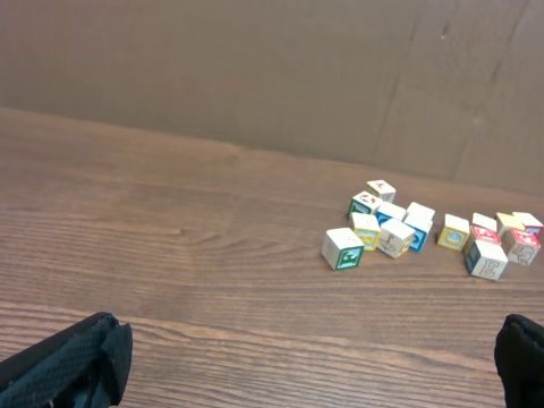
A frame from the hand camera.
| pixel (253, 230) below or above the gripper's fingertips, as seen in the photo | Above. |
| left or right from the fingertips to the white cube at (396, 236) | Right. |
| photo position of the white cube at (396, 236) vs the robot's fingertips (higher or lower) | Higher. |
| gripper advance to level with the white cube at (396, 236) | 10.9in. |
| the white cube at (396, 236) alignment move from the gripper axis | 4.2in to the right, then 5.4in down. |
